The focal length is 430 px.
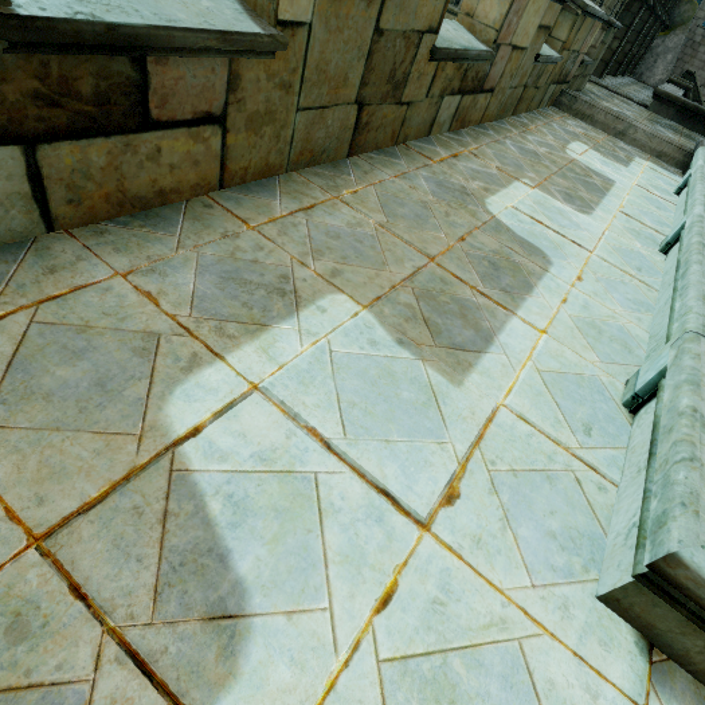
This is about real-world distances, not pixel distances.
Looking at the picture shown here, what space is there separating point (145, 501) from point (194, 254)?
4.86 ft

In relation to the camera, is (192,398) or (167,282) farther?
(167,282)

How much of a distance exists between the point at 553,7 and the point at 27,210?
7.35 m

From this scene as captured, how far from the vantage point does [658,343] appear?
3068 mm

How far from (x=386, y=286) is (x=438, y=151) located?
3009 millimetres

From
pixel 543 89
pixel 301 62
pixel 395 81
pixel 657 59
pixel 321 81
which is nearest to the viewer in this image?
pixel 301 62

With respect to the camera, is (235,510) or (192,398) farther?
(192,398)

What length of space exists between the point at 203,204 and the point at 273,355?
1.41 m

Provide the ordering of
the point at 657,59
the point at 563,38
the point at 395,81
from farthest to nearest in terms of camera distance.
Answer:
the point at 657,59, the point at 563,38, the point at 395,81

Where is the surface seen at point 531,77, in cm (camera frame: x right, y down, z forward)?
(308, -473, 703)

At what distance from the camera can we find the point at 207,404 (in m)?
1.92

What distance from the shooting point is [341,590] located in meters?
1.57

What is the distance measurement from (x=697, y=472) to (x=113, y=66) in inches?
122

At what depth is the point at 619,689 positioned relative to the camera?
1.56 metres

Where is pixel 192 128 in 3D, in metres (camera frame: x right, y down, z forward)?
(-0.97, -1.37, 2.64)

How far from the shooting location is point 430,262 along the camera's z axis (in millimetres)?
3235

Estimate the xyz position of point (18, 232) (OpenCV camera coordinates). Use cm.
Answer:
(-168, -61, 225)

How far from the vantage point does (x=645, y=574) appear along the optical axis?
1516mm

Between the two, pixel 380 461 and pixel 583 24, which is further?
pixel 583 24

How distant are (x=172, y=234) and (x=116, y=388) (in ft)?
3.89

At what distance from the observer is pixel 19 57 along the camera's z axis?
1811 mm

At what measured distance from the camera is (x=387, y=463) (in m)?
1.93

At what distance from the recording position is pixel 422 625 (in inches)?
60.8
